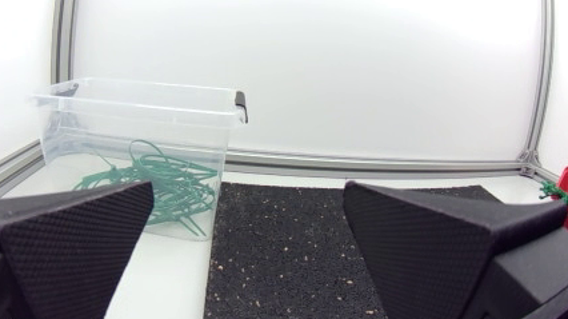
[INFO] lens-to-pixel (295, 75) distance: 0.602 m.
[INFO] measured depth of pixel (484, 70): 0.670 m.
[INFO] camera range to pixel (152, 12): 0.508 m.
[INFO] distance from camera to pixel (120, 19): 0.500 m.
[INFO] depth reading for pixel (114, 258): 0.075 m.
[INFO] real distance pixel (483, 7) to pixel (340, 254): 0.723 m.
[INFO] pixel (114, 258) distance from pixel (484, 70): 0.883 m.
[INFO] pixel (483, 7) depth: 0.605 m.
